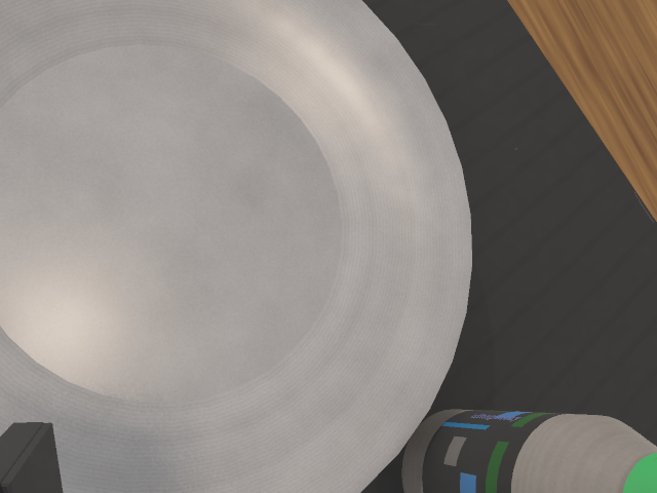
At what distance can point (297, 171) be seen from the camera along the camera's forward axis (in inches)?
9.33

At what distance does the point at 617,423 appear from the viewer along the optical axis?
17.4 centimetres

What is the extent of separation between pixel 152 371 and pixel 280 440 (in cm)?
4.8

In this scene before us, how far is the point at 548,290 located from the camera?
0.903 feet

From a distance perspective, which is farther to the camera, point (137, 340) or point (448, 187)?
point (448, 187)

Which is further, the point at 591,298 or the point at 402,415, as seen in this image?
the point at 591,298

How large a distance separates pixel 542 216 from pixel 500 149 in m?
0.036

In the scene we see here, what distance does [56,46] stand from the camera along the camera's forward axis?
0.211 meters

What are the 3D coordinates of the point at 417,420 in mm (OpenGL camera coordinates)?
(31, -60, -214)

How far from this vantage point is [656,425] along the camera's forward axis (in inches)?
11.08

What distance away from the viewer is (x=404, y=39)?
27.6 cm

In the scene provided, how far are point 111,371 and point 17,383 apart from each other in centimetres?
2.7

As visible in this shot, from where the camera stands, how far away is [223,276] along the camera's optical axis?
21.7cm

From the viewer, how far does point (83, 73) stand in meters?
0.215

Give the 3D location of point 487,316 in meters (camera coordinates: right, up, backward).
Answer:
(0.067, -0.030, -0.260)

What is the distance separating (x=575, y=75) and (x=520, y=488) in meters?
0.221

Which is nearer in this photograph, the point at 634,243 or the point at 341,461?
the point at 341,461
